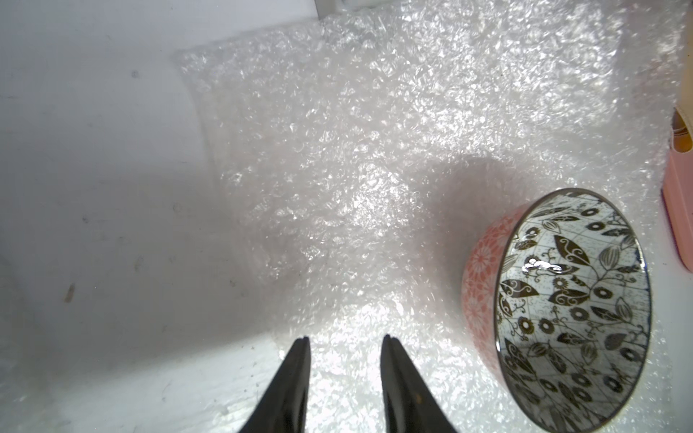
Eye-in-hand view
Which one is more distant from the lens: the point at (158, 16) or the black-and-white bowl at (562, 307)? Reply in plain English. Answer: the black-and-white bowl at (562, 307)
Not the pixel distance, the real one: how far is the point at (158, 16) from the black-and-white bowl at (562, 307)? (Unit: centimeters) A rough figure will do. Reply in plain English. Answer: It's about 30cm.
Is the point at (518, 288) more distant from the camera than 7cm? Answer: yes
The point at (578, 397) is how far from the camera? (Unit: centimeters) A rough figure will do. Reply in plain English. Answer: About 14cm from the camera.
